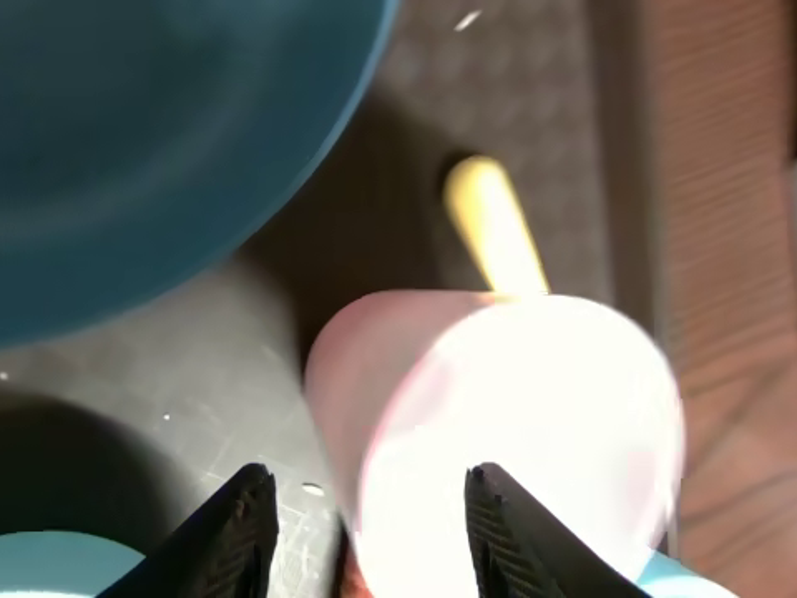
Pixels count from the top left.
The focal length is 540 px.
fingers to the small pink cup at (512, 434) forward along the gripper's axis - 0.016m
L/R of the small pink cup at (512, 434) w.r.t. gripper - right
